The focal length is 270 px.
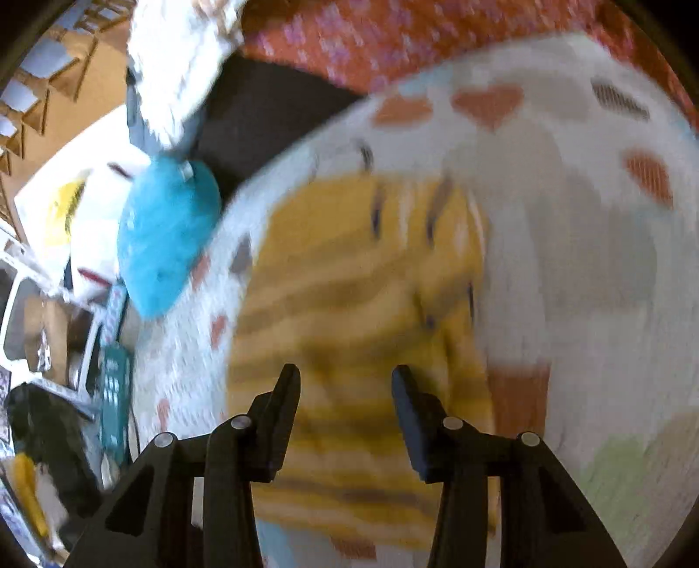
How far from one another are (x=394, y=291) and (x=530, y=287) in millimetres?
97

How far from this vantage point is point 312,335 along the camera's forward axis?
0.550ft

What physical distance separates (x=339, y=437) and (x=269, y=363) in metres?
0.07

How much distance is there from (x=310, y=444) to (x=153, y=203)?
528mm

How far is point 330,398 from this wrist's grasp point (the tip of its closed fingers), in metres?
0.03

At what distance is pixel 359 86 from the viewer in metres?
0.33

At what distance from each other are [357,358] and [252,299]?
0.426 ft

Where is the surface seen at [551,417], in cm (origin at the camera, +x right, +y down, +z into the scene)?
(12.4, 7.0, 11.4)

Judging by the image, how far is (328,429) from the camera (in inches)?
5.60

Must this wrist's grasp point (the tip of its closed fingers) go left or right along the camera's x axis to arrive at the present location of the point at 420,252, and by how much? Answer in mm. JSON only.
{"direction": "right", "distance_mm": 43}

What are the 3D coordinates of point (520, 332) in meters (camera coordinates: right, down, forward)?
(0.113, 0.020, 0.145)

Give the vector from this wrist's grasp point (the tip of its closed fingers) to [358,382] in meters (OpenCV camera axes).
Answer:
(0.006, 0.008, 0.013)

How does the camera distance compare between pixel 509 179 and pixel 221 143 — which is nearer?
pixel 509 179

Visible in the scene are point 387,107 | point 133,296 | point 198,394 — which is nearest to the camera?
point 387,107

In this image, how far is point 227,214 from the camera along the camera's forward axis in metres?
0.50

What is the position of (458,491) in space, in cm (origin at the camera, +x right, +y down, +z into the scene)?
(2.8, 4.6, 4.9)

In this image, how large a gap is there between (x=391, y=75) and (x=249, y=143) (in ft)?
0.97

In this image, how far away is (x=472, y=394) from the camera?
0.12 metres

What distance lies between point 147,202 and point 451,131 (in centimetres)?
54.0

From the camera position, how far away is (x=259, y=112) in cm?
37.6

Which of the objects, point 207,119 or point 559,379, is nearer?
point 559,379

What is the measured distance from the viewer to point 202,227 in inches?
18.55

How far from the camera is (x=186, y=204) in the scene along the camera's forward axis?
1.402 feet

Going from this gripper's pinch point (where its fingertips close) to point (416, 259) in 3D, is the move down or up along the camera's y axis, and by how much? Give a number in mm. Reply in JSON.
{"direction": "up", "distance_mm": 60}

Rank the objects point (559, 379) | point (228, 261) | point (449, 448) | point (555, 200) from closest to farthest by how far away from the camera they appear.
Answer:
point (449, 448) → point (559, 379) → point (555, 200) → point (228, 261)

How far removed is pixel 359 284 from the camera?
165 mm
